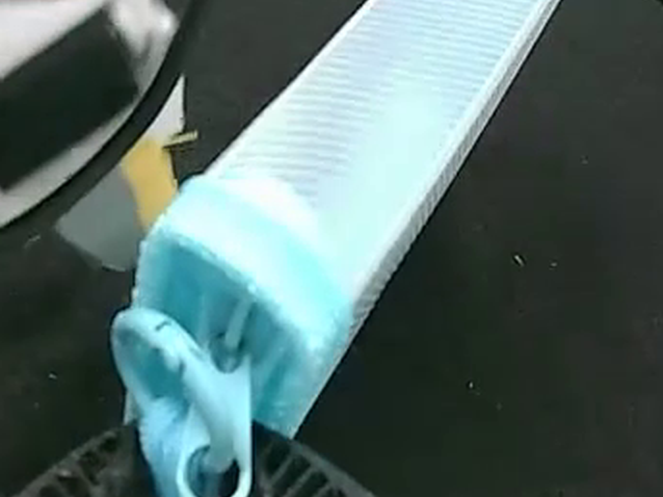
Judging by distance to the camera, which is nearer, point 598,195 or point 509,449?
point 509,449

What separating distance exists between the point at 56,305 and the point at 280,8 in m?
0.176

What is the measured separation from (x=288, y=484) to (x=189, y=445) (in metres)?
0.015

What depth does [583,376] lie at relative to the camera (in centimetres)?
29.6

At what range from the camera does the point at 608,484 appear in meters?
0.272

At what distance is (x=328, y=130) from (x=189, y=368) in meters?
0.044

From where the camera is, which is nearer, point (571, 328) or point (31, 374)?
point (31, 374)

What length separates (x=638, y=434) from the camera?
29.0 cm

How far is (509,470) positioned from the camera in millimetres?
261

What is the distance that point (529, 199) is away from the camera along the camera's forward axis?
0.341 m

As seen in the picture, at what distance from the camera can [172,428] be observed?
11.7cm

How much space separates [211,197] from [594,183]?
0.274 metres

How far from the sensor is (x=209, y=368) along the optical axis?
4.52 inches

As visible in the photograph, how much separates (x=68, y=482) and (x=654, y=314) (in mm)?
266

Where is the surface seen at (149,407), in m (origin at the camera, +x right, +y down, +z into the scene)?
(-0.025, 0.022, 0.119)

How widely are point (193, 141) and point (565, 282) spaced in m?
0.140

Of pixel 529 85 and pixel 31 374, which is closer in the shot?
pixel 31 374

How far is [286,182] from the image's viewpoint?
0.404 feet

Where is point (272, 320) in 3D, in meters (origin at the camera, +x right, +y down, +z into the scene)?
(-0.008, 0.009, 0.114)

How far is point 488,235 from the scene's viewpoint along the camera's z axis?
32.1cm

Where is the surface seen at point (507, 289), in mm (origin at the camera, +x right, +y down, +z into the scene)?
(60, 15, 308)
